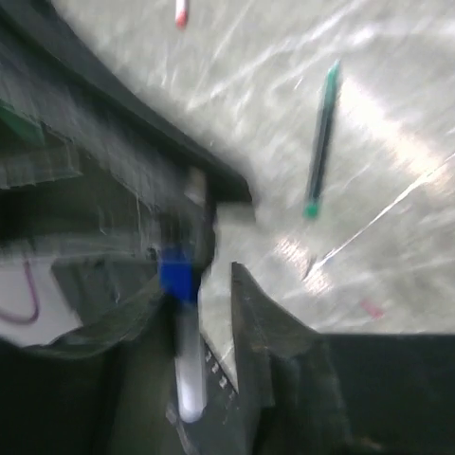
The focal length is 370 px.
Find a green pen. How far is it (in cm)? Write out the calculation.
Position in the image: (325, 123)
Edges: (309, 217), (335, 63)
Apparent size = sqrt((335 - 309)^2 + (217 - 63)^2) = 156 px
Actual size ≈ 12.4 cm
Distance from the camera = focal length * actual size / apparent size = 370 * 12.4 / 156 = 29.4 cm
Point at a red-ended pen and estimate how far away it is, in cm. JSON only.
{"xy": [179, 16], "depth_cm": 37.1}
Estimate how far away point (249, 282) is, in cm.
11.7
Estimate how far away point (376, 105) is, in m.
0.275
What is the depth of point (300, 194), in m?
0.299
